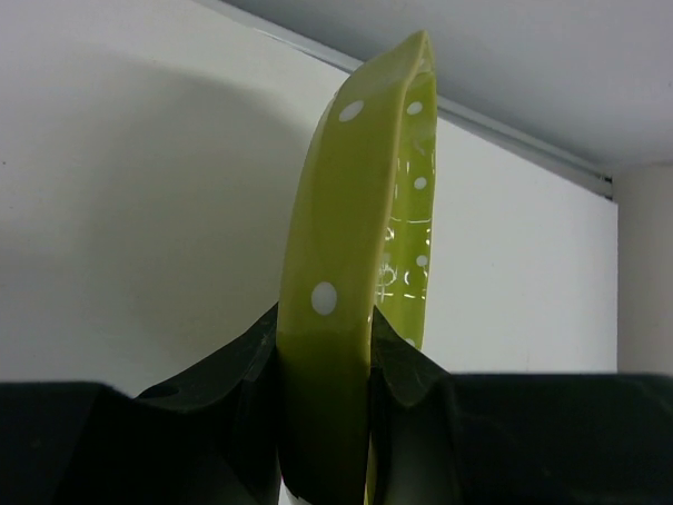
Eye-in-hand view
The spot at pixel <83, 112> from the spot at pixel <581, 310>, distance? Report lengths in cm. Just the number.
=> 54.4
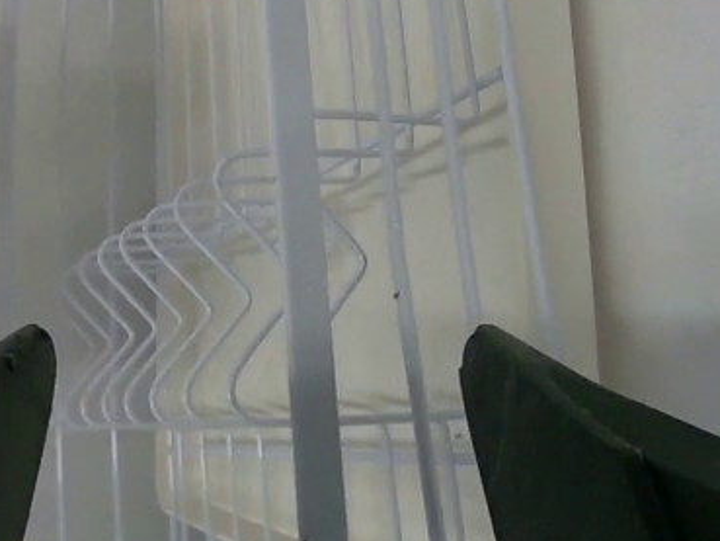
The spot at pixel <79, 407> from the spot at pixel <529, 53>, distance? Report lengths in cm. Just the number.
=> 40.8
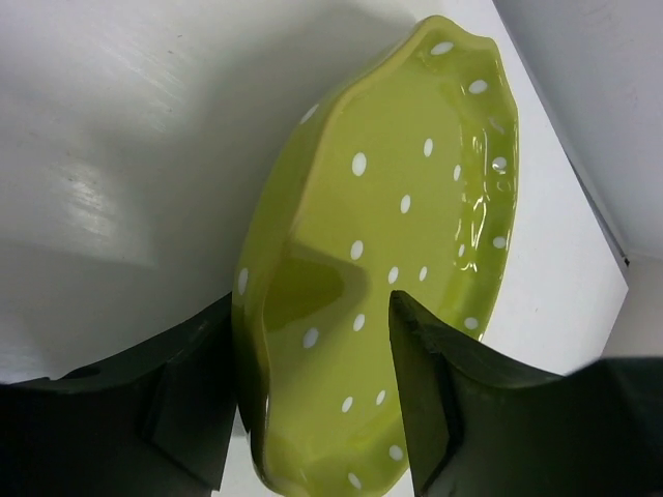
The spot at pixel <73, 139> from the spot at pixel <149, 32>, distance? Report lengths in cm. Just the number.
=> 3.4
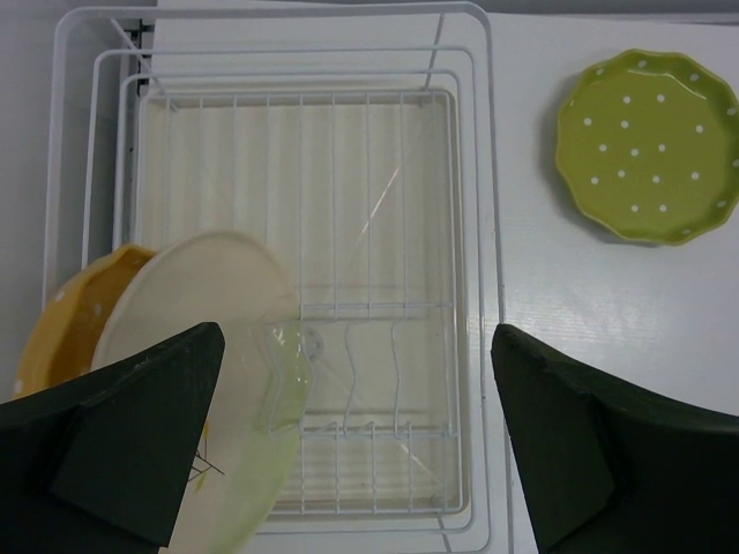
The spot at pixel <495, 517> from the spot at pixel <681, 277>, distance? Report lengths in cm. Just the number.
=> 29.3
